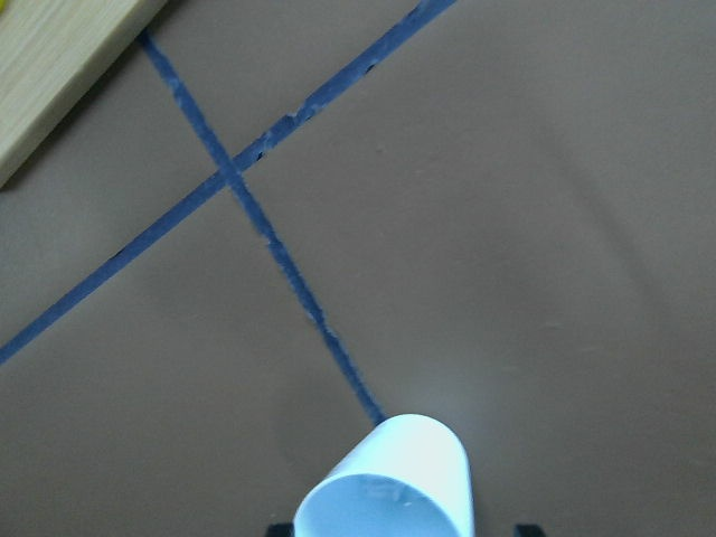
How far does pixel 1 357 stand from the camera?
368mm

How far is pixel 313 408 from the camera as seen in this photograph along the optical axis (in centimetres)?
30.3

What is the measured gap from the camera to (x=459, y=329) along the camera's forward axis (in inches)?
10.73

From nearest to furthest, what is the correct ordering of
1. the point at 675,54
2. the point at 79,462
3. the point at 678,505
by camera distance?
1. the point at 675,54
2. the point at 678,505
3. the point at 79,462

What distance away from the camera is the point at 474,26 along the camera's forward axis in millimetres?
251

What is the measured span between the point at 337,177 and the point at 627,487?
0.217m

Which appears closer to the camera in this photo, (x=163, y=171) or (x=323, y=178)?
(x=323, y=178)

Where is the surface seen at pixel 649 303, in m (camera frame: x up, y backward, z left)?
(-0.018, -0.245, -0.137)

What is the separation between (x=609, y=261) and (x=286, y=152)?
0.575 feet

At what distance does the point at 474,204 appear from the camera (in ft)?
0.859

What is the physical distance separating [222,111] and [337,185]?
0.081 m

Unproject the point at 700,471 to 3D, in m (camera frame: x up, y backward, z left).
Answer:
(-0.099, -0.248, -0.165)

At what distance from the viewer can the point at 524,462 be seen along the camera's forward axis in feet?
0.892

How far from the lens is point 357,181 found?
27.8 centimetres

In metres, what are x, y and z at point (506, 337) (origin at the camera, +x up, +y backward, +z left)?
(-0.036, -0.266, -0.075)

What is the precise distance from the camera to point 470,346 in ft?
0.892

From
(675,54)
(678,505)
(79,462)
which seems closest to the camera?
(675,54)

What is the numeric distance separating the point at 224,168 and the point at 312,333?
0.355 feet

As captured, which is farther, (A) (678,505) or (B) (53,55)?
(B) (53,55)

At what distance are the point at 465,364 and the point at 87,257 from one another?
9.72 inches

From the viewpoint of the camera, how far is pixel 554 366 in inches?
10.29

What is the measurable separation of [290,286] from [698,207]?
207 millimetres

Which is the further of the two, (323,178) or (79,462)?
(79,462)
